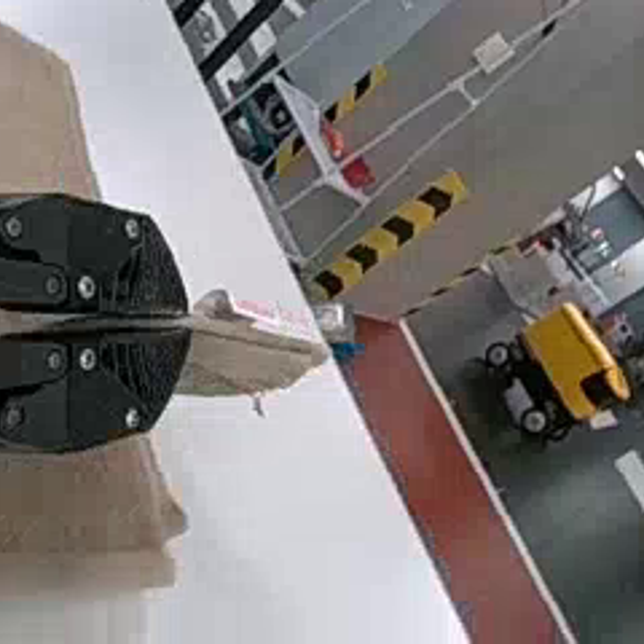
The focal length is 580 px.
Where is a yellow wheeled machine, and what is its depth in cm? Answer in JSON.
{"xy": [559, 371], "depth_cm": 394.0}
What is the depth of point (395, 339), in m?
3.12
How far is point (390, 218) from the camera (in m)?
2.33
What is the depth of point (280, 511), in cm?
37.2
